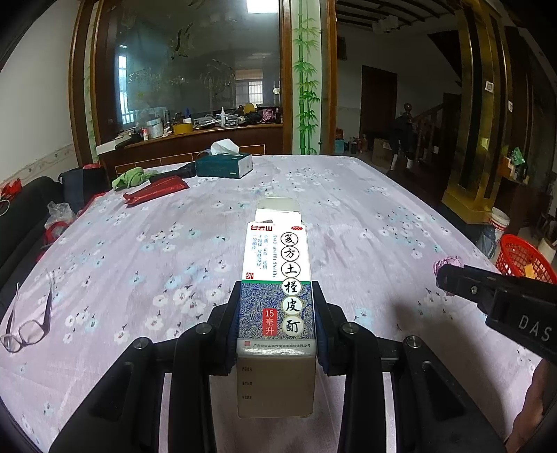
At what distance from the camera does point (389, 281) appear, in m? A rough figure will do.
Roughly 0.23 m.
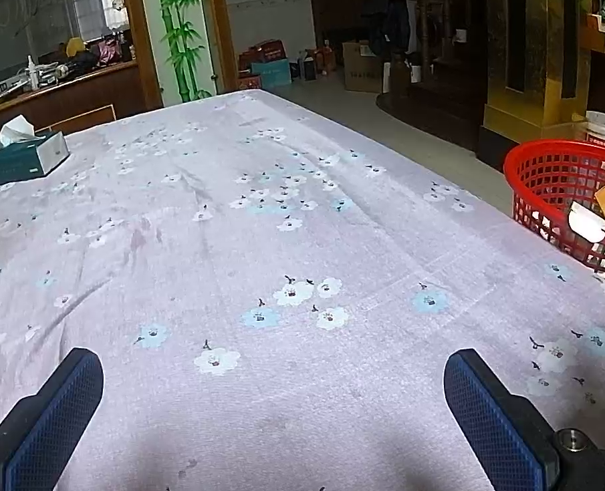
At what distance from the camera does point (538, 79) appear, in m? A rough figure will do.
Roughly 1.66 m.
